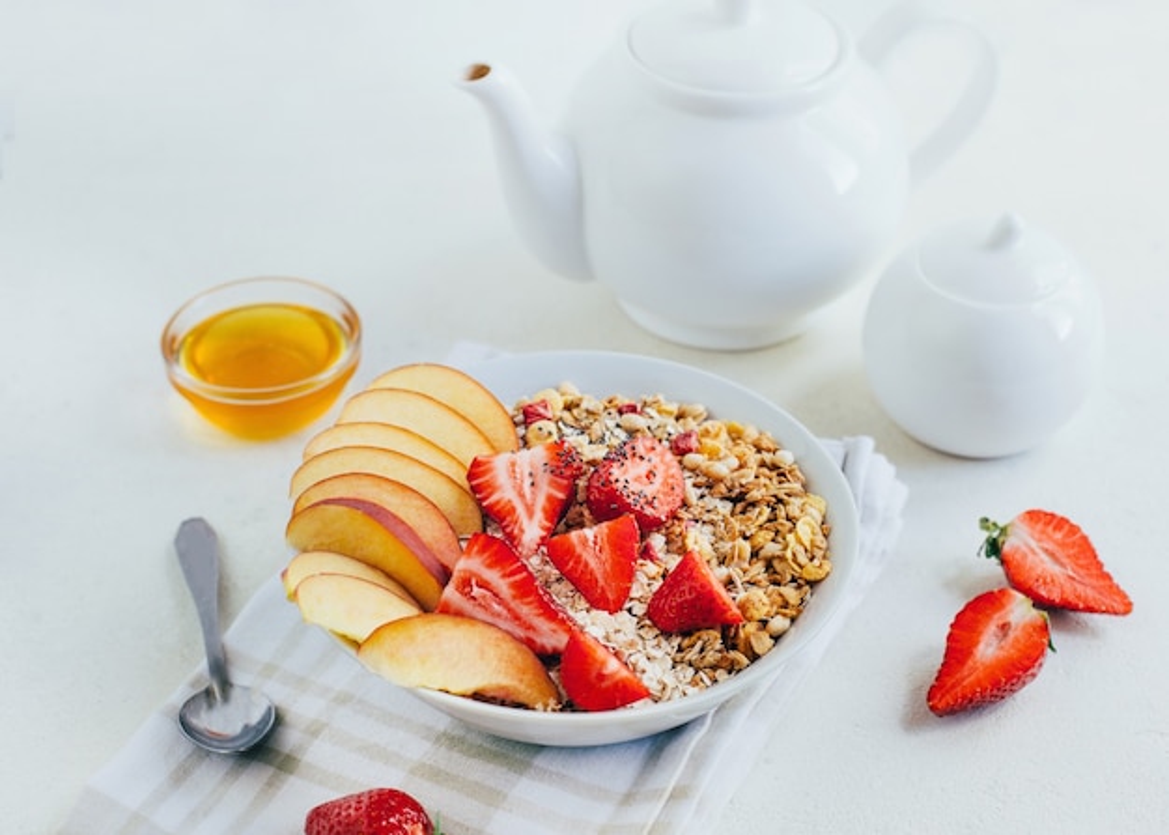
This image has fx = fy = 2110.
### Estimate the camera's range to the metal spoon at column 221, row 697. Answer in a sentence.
The camera is separated from the metal spoon at column 221, row 697 by 0.680 m.

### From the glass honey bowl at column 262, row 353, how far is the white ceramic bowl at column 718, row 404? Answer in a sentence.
The glass honey bowl at column 262, row 353 and the white ceramic bowl at column 718, row 404 are 0.187 m apart.

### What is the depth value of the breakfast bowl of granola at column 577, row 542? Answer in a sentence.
The photo places the breakfast bowl of granola at column 577, row 542 at a depth of 0.670 m.

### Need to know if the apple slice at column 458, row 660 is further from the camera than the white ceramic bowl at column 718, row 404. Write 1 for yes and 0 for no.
0

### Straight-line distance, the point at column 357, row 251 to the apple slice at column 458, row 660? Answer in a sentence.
As the crow flies, the point at column 357, row 251 to the apple slice at column 458, row 660 is 0.329 m.

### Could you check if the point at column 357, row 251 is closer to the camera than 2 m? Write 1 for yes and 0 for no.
1

